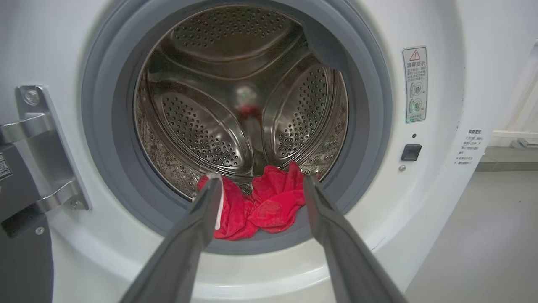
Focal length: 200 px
> What's your best estimate of how long the white sticker at (x=415, y=59) is, in mm?
It measures roughly 81 mm.
> Compute the depth of the white sticker at (x=415, y=59) in camera coordinates. [mm]
The camera is 205 mm from the white sticker at (x=415, y=59).
